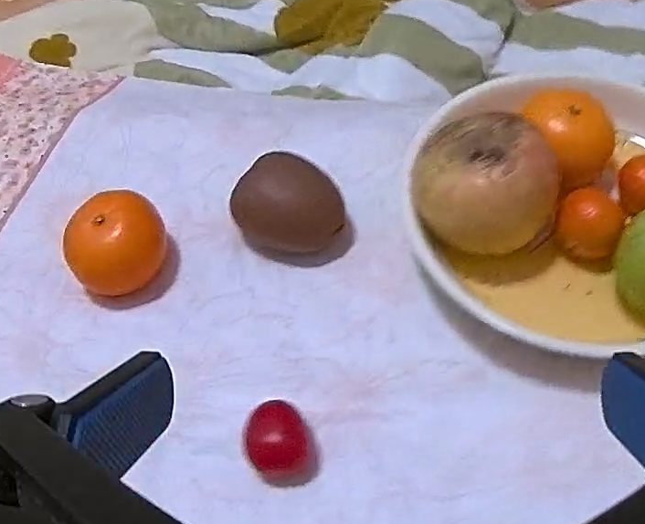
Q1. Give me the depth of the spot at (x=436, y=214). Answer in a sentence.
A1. Its depth is about 12.8 inches.

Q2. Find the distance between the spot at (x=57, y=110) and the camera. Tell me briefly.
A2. About 19.3 inches.

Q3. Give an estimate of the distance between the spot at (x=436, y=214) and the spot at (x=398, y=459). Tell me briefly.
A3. About 4.6 inches, straight-line.

